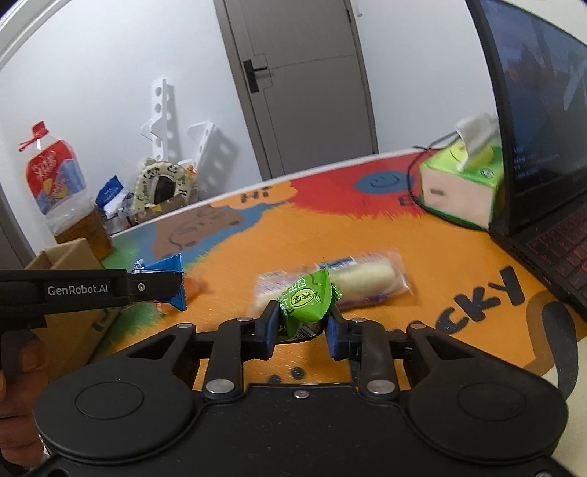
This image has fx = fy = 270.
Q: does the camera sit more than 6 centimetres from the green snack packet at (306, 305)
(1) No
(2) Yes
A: 2
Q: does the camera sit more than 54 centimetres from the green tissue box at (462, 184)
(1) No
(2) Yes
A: 1
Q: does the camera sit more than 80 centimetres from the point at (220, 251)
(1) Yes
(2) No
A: 2
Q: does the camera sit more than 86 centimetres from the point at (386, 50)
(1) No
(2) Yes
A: 2
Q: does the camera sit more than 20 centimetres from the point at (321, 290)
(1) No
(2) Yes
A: 1
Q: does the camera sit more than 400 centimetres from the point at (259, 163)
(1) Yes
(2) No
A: 2
